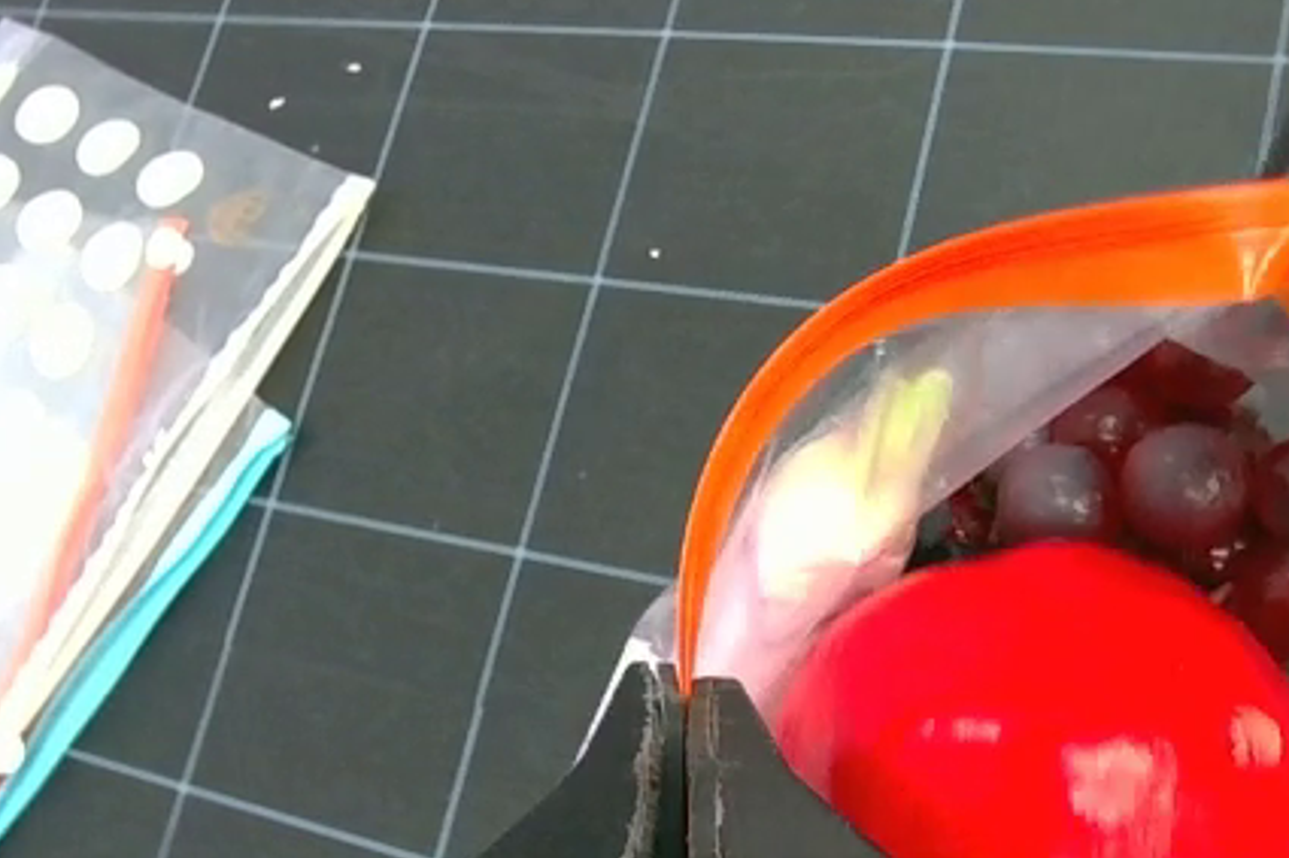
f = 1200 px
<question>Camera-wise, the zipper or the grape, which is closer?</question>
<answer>That would be the zipper.</answer>
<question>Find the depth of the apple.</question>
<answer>13.3 centimetres, roughly.</answer>
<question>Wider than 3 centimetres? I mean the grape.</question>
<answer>nope</answer>
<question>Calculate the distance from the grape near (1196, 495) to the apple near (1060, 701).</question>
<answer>Roughly 3.8 centimetres in a straight line.</answer>
